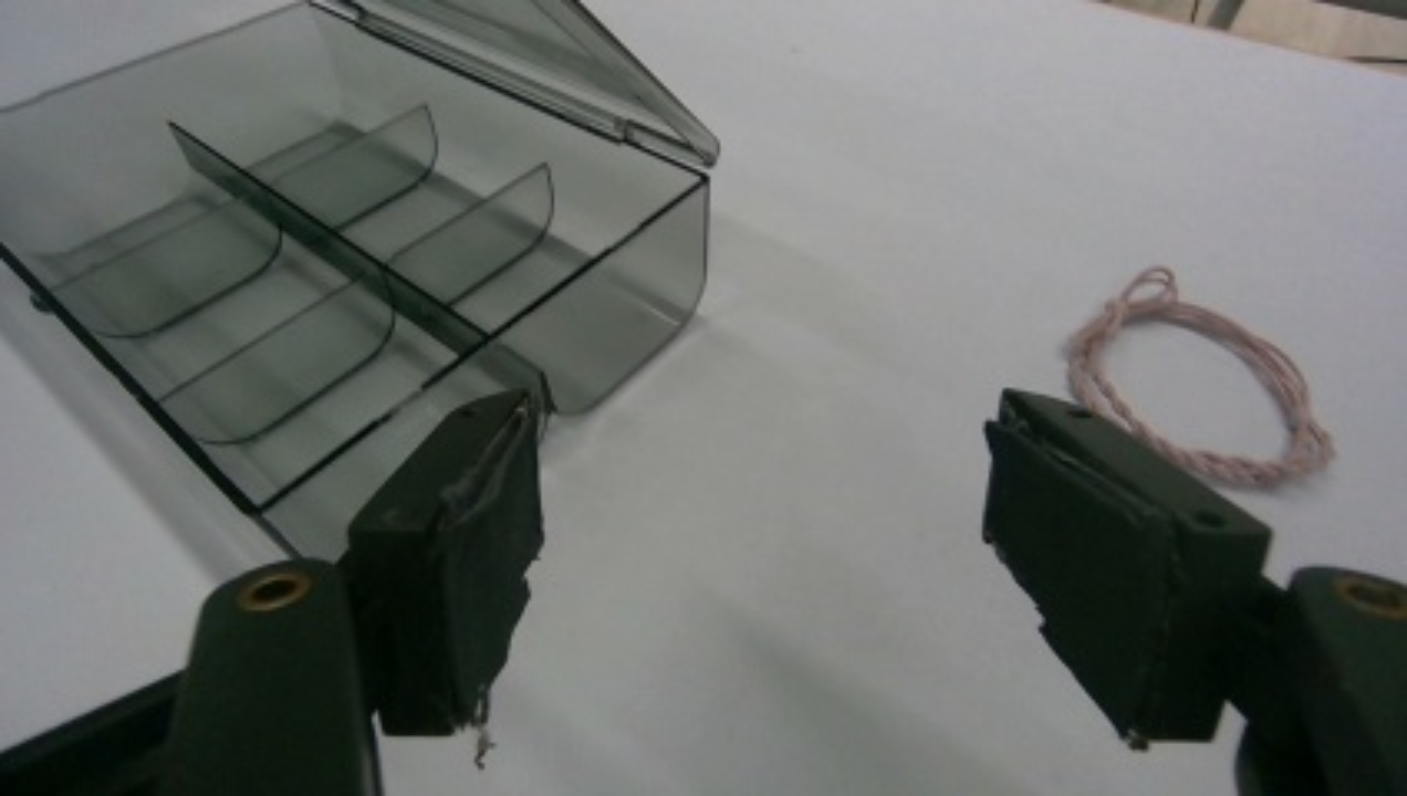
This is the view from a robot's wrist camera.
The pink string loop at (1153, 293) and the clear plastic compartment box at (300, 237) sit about 25.5 cm from each other.
